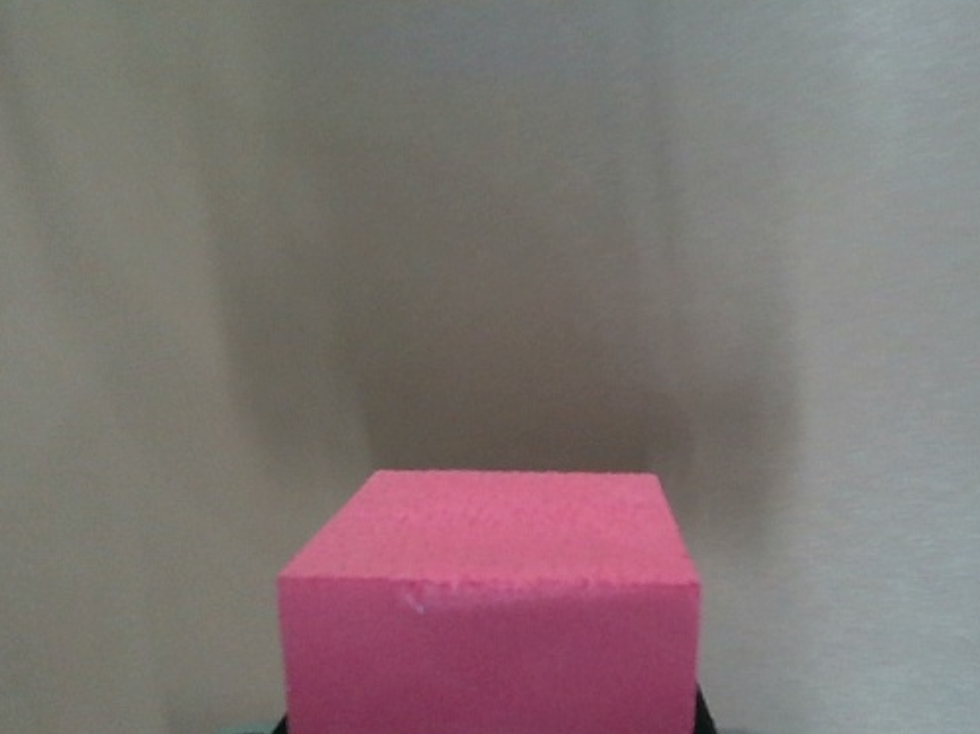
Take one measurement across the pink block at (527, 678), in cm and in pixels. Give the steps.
Physical size: about 5.8 cm
Edge pixels: (288, 678), (693, 678)
Size in the image = 693 - 288 = 405 px
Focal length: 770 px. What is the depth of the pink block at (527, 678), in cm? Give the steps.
Depth = focal length * physical size / size in the image = 770 * 5.8 / 405 = 11.0 cm
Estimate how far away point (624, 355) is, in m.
0.19
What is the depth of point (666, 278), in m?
0.18
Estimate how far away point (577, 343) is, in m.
0.19
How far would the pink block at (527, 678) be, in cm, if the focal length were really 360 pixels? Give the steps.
Depth = focal length * physical size / size in the image = 360 * 5.8 / 405 = 5.2 cm
